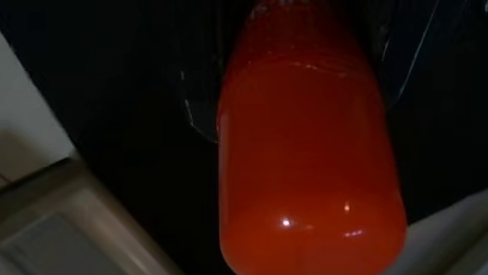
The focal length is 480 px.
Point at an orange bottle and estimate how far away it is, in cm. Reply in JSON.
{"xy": [314, 219], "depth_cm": 6.1}
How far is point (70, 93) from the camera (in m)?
0.689
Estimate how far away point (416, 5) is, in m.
0.065
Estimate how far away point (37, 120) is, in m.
0.703
